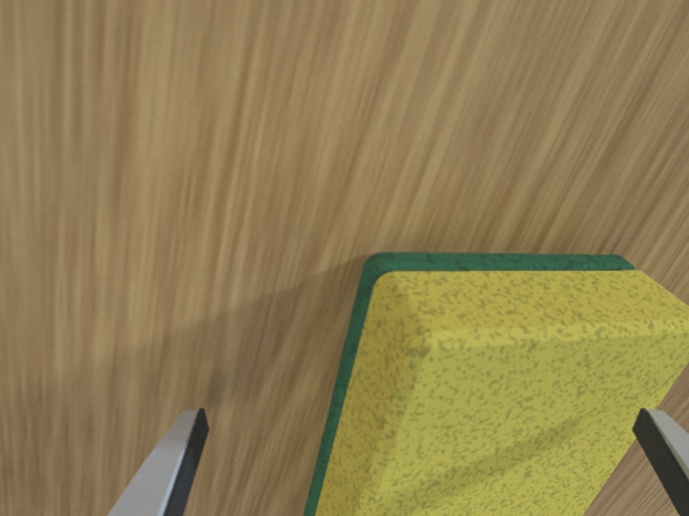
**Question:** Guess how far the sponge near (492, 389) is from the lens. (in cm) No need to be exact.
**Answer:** Approximately 9 cm.

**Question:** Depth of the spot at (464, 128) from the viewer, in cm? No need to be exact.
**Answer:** Approximately 9 cm.

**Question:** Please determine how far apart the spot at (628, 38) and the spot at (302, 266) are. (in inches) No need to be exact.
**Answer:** Approximately 3 in.

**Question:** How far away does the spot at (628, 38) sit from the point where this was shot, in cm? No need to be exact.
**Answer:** Approximately 9 cm.

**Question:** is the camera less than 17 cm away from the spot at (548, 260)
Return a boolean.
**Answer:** True

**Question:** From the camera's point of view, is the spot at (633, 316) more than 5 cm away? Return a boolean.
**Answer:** True

